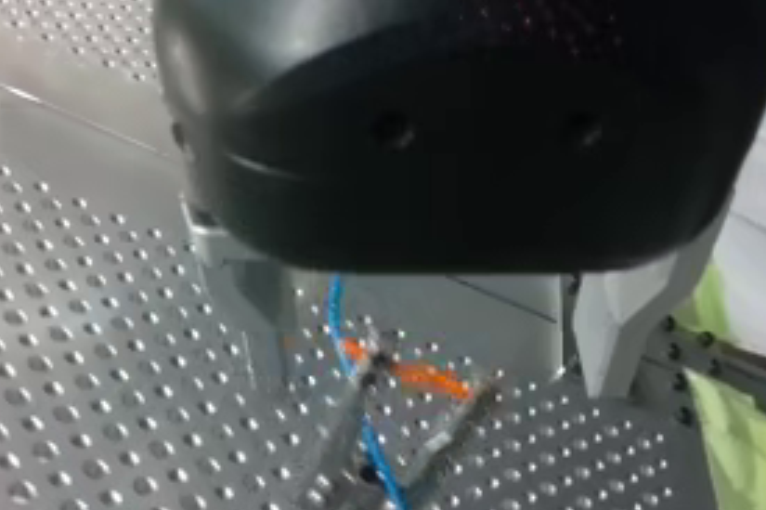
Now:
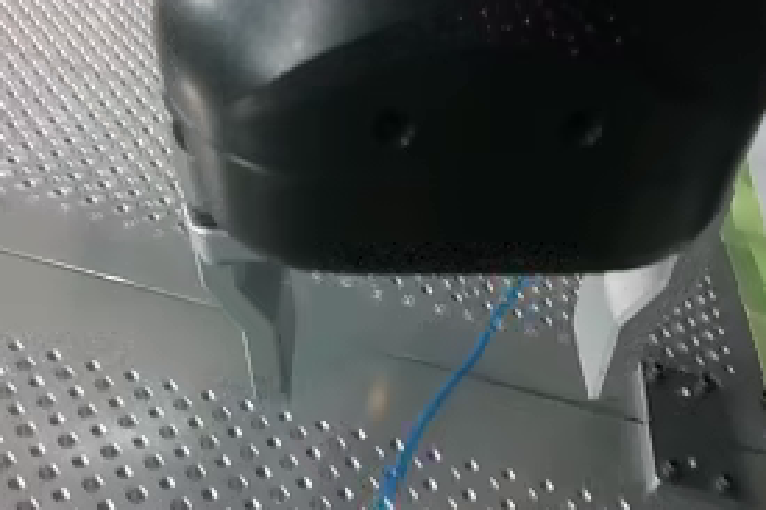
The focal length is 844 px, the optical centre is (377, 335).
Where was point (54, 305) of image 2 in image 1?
[4, 125]
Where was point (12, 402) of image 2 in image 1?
out of view
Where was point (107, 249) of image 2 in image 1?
[61, 85]
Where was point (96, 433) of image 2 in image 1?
[39, 246]
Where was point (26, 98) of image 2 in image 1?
out of view
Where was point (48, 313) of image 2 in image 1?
out of view
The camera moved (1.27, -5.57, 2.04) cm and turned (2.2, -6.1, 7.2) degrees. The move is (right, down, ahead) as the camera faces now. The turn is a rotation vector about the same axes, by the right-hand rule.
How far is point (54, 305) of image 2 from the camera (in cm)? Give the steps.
Same point in image 1: (4, 125)
Lens distortion: small
Corrected for the turn = (4, 125) rotated by (-2.2, 6.1, -7.2) degrees = (89, 207)
Disparity in y = 207 - 305 = -98 px
Pixels from centre = 207 - 335 = -128 px
Depth = (focal length * move down - pixels from centre * move ahead) / disparity = (844 * (-5.57) - (-128) * 2.04) / (-98) = (-4701.08 - (-261.12)) / (-98) = -4439.96 / (-98) = 45.3 cm
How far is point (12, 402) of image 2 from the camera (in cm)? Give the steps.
Same point in image 1: out of view, so can't triangulate
Estimated depth: about 40.1 cm
